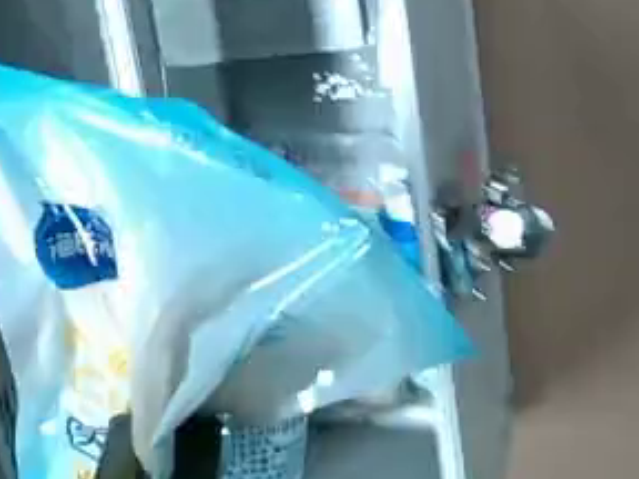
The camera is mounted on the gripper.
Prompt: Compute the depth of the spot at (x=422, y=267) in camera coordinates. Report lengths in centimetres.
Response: approx. 23.8 cm

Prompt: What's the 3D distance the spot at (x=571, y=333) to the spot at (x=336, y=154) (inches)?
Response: approx. 4.7 in

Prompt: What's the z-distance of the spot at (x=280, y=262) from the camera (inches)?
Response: approx. 5.6 in

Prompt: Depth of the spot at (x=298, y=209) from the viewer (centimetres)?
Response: approx. 14.0 cm

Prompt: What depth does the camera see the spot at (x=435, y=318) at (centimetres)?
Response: approx. 15.1 cm

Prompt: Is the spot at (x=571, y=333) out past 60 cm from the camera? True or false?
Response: false

